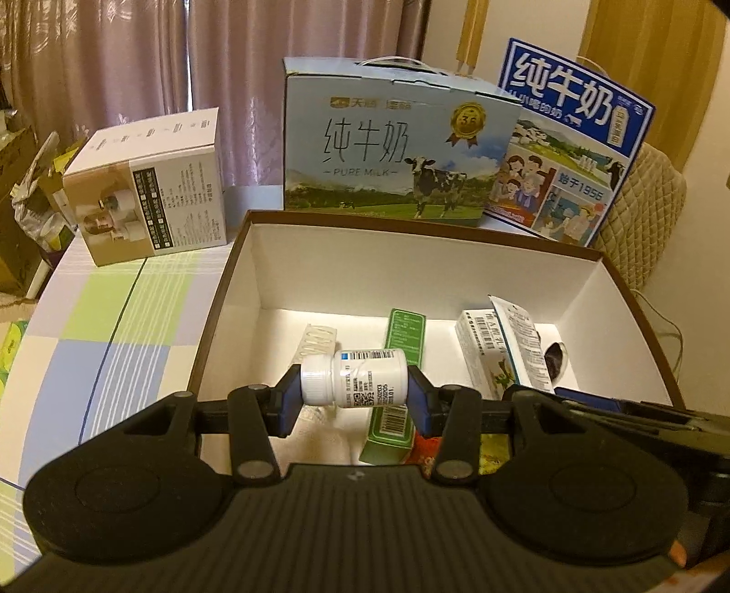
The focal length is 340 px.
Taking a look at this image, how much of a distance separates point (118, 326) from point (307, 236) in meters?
0.225

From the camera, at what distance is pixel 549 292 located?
1.048 ft

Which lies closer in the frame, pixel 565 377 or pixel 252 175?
pixel 565 377

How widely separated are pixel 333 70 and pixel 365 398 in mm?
303

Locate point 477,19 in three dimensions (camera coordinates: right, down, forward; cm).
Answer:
(29.4, -66.1, 59.6)

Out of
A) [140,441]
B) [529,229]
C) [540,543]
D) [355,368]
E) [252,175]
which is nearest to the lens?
[540,543]

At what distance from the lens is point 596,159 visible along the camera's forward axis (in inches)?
14.46

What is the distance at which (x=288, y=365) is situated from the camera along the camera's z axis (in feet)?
0.971

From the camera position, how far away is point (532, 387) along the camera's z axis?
17.8 centimetres

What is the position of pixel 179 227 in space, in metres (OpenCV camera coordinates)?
(-0.203, -0.072, 0.348)

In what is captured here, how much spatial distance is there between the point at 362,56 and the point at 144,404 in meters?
1.247

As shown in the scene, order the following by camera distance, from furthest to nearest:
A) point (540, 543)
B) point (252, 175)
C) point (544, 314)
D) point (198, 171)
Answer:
point (252, 175), point (544, 314), point (198, 171), point (540, 543)

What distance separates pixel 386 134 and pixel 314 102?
85 millimetres

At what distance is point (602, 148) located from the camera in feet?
1.158

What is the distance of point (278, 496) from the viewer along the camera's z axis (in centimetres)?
5.3

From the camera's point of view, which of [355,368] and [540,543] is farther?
[355,368]

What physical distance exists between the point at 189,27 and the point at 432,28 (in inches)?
32.95

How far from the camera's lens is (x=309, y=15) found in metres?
0.900

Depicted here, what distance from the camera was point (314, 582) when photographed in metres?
0.035

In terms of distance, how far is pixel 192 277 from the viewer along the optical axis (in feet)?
1.152

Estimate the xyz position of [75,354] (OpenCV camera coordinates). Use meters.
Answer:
(-0.289, 0.066, 0.258)

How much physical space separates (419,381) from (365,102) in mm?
282

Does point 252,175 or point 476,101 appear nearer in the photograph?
point 476,101
